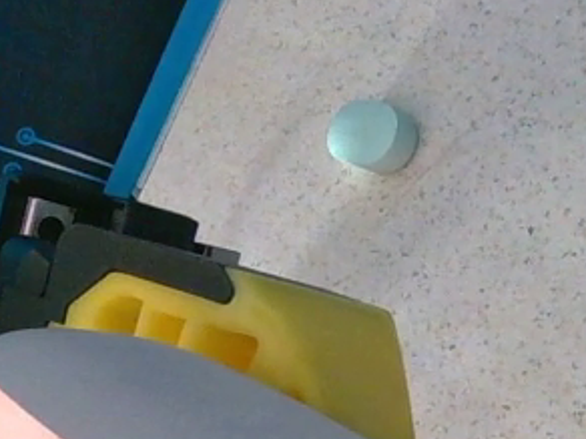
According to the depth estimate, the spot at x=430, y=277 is 462 mm from the camera.
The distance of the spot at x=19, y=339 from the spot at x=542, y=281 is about 355 mm.
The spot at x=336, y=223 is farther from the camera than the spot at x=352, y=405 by 415 mm.
